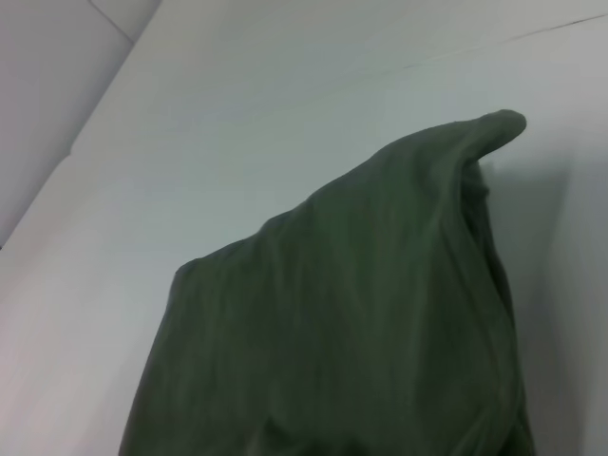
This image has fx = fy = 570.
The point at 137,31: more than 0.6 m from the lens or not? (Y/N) Y
